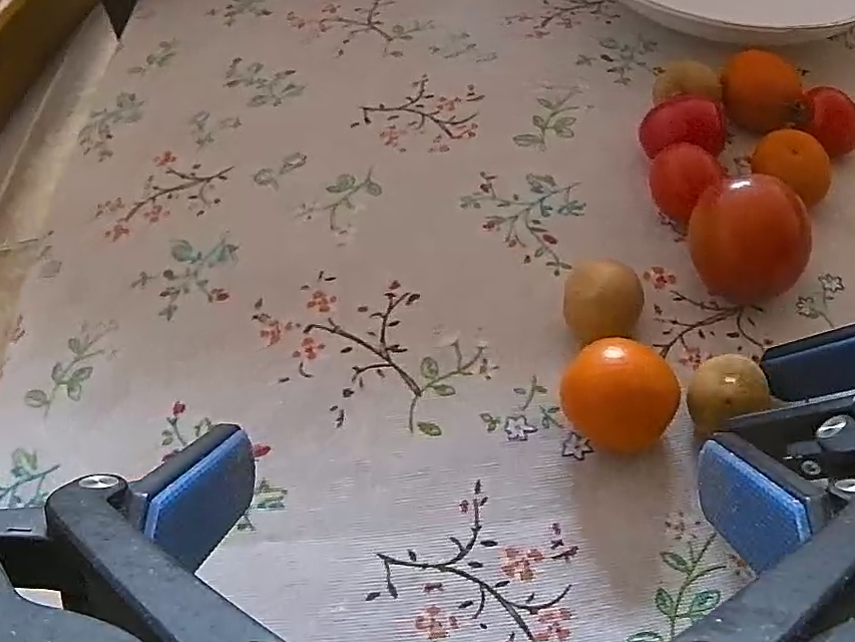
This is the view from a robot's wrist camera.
Which direction, right or left, must x grow across the image so that the orange tomato at (763, 90) gets a smaller x than the small orange fruit at (618, 385)?
left
If I poke the right side of the orange tomato at (763, 90), as seen in the image, does it move closer to the small orange fruit at (618, 385)?
yes
